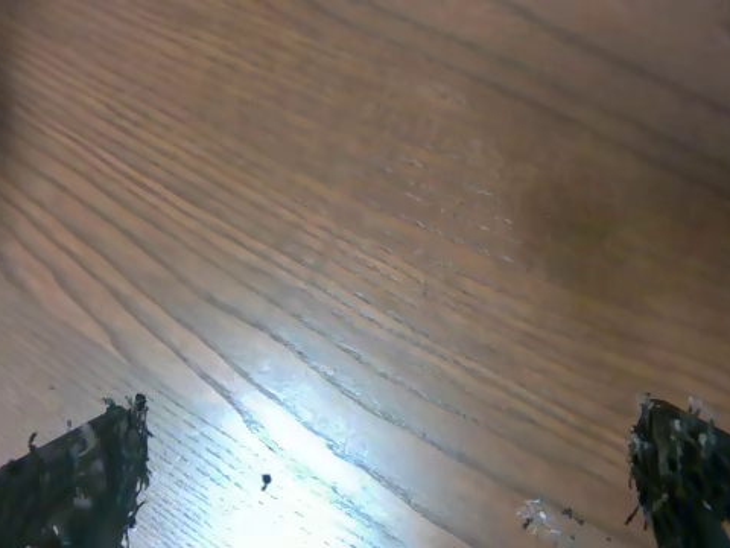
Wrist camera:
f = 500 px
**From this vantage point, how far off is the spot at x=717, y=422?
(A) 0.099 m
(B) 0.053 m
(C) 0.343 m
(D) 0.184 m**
D

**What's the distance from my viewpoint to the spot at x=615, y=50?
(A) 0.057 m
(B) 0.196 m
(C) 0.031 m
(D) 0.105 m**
B

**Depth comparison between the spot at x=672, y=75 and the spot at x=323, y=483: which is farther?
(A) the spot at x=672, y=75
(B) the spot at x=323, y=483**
B

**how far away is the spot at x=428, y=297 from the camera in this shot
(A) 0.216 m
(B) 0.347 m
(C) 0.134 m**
A

